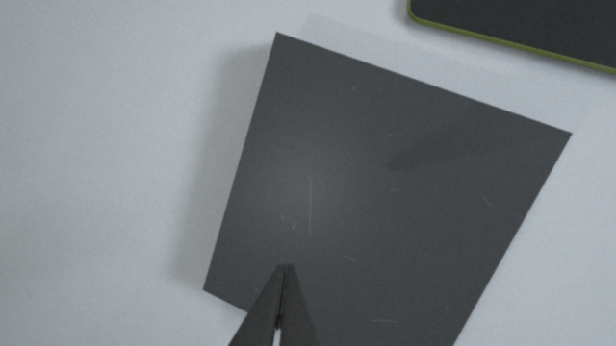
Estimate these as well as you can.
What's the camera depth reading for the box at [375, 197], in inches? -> 9.0 in
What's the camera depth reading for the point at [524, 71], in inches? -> 9.0 in
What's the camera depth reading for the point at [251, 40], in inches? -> 10.6 in
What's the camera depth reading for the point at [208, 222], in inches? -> 12.4 in
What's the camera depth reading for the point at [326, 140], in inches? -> 9.1 in
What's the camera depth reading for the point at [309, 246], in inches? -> 9.8 in
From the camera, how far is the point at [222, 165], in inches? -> 11.8 in
